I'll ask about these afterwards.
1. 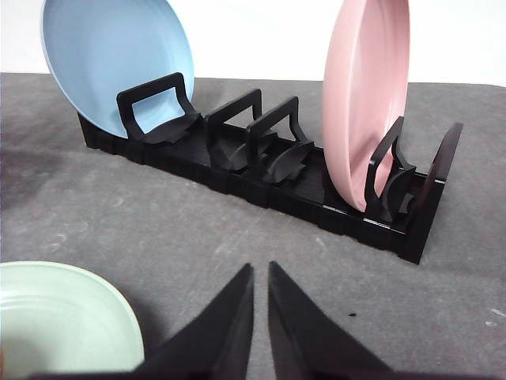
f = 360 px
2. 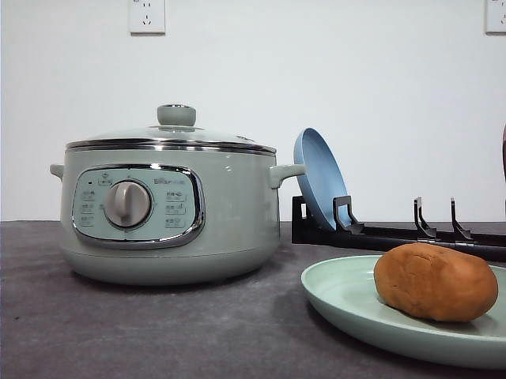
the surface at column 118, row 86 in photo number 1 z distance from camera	0.435 m
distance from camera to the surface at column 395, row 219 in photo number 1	0.316 m
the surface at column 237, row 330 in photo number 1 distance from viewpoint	0.079 m
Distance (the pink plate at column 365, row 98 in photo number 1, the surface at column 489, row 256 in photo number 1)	0.180 m
